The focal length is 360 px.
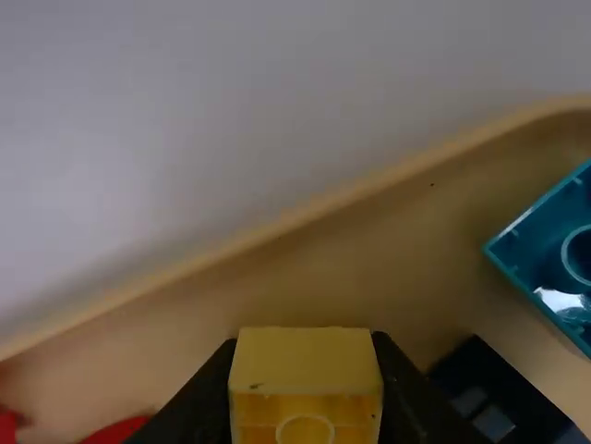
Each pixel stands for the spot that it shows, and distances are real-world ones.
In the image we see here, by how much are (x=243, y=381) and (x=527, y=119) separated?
86mm

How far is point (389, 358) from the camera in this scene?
0.077m

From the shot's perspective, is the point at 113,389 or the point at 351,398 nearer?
the point at 351,398

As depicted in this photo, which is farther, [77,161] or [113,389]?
[113,389]

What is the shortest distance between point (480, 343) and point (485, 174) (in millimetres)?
48

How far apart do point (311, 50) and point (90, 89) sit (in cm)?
4.5

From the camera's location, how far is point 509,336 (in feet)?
0.355

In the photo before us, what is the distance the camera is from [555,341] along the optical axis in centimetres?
11.1

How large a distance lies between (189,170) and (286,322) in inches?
1.84

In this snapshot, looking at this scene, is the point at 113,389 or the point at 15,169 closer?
the point at 15,169

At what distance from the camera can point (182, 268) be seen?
0.087m

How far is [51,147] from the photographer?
75mm

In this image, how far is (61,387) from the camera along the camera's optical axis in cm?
9.6

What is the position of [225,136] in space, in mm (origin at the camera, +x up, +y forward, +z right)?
(19, 78, -17)

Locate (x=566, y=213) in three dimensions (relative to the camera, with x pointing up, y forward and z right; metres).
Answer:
(0.003, 0.082, 0.060)

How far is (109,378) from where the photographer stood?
0.319 ft

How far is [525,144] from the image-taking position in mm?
85

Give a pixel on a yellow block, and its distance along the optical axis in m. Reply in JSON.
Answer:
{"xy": [305, 371], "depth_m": 0.077}
